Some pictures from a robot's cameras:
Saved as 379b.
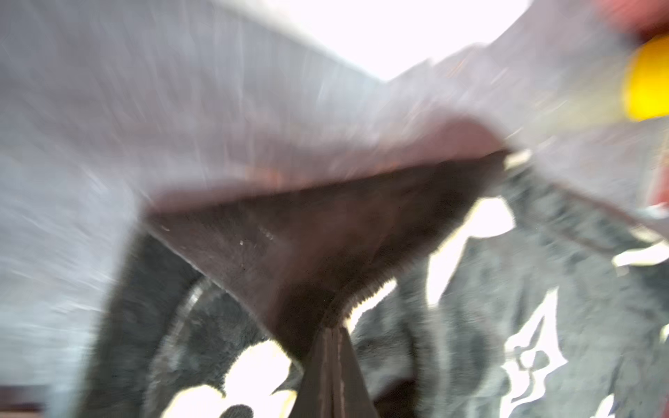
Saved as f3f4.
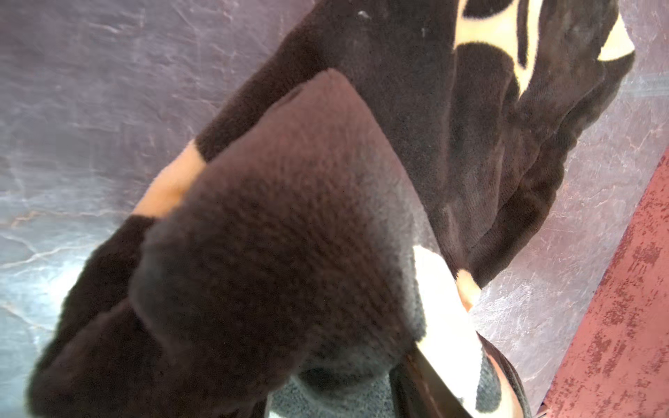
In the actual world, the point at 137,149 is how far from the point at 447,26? ~6.4in.
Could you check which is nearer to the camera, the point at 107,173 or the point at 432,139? The point at 107,173.
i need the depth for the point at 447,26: ~5.0in.
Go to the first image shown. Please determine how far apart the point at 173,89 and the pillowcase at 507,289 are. ~12.8in.
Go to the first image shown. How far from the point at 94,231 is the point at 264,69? ~5.2in.
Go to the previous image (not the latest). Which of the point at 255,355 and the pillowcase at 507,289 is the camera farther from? The pillowcase at 507,289.
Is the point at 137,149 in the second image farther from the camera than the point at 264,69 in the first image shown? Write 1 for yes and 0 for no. 0
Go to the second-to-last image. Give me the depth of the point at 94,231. ~5.1in.
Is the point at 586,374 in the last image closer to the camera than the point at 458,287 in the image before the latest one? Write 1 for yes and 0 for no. 0
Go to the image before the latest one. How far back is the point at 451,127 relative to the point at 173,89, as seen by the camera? ~2.9in.
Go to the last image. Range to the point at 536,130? ~7.8in.
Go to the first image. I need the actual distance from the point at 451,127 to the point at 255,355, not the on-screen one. ~9.3in.
